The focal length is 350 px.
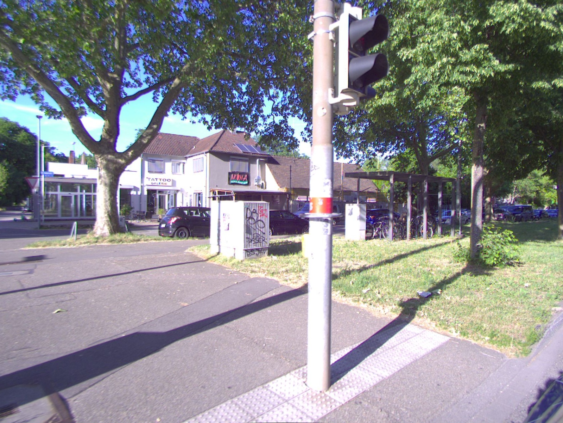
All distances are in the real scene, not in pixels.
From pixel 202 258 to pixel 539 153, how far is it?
14554 millimetres

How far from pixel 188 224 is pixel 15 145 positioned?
7204 centimetres

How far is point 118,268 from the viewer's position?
24.5ft

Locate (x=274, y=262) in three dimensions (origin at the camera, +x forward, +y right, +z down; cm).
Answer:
(799, -14, 112)

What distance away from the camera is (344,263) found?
8.46 m

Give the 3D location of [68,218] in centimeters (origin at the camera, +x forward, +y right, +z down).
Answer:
(3127, -1889, 57)

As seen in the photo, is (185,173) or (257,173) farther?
(185,173)

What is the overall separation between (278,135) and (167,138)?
26449 millimetres

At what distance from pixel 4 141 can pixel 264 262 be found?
78.1 metres

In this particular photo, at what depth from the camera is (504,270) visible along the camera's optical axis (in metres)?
7.49

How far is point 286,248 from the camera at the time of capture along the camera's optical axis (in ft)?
33.5

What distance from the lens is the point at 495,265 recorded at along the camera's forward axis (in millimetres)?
7921

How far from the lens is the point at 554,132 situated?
14860 mm

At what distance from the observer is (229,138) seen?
3763cm

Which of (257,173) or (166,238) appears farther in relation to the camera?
(257,173)

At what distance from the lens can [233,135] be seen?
1538 inches

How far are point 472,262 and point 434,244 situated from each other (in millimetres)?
4272

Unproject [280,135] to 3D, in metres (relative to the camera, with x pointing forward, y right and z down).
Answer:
(19.38, -0.05, -4.08)

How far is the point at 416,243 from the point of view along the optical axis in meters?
12.3

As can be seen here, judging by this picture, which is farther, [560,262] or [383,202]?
[383,202]

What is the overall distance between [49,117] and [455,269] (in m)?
14.5

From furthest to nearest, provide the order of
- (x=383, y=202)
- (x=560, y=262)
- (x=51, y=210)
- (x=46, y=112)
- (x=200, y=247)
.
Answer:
1. (x=383, y=202)
2. (x=51, y=210)
3. (x=46, y=112)
4. (x=200, y=247)
5. (x=560, y=262)

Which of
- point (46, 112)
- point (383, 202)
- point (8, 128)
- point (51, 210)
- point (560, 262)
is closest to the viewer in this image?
point (560, 262)
